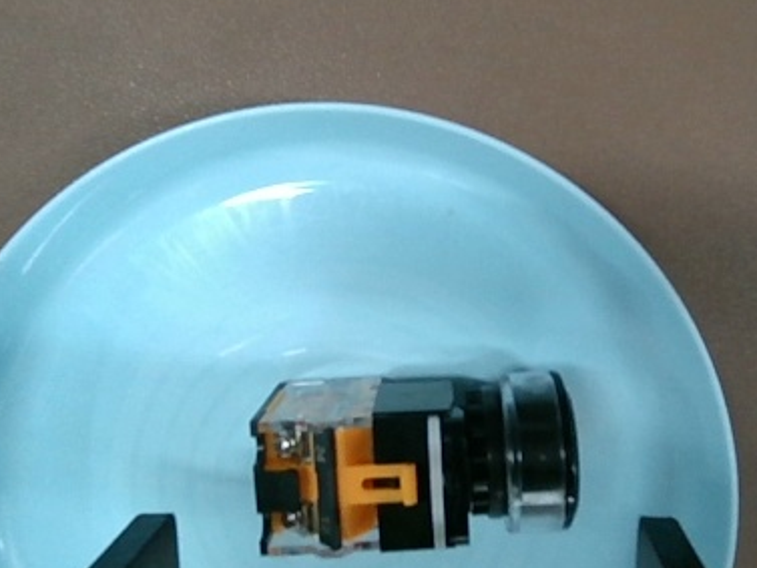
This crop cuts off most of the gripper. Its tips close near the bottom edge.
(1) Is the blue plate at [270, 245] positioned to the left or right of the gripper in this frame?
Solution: Pretty sure it's left.
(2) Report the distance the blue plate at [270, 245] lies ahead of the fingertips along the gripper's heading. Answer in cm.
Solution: 2.4 cm ahead.
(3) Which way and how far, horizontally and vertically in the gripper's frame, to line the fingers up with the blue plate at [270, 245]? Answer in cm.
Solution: Shift 3.3 cm to the left and 6.5 cm up.
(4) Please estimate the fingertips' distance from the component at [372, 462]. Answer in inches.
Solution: It's 1.0 in.
